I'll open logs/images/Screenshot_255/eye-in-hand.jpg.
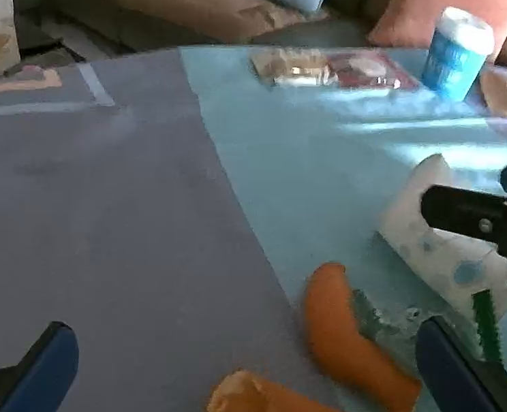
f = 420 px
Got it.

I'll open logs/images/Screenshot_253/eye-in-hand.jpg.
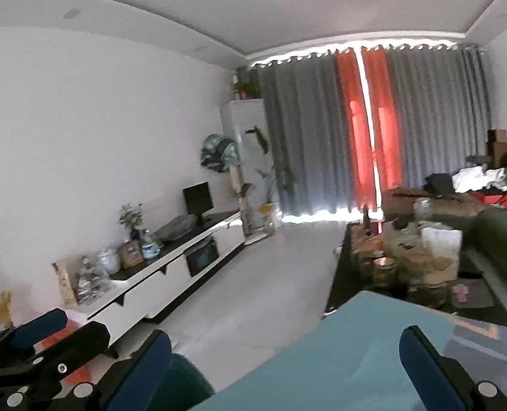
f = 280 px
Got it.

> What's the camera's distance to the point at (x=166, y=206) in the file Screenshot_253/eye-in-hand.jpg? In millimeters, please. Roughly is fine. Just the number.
2629
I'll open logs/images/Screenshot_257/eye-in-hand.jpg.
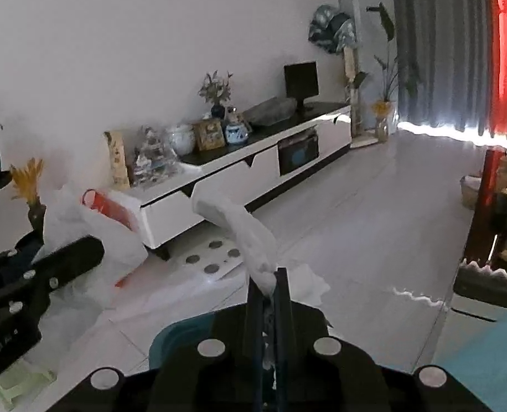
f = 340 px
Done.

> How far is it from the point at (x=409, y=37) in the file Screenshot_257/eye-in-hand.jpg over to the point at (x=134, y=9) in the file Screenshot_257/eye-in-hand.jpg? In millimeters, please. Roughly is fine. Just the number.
2827
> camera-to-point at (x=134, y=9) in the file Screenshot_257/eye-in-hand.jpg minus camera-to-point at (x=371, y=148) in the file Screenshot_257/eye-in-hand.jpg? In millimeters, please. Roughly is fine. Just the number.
-1388
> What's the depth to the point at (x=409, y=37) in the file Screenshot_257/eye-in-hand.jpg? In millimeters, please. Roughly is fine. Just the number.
3044
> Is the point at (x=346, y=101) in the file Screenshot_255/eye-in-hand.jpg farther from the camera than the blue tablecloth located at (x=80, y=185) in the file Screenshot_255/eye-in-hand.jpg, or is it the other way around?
point at (x=346, y=101) in the file Screenshot_255/eye-in-hand.jpg
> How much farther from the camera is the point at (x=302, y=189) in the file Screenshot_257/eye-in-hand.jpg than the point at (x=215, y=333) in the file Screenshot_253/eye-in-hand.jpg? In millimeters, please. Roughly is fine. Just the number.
724
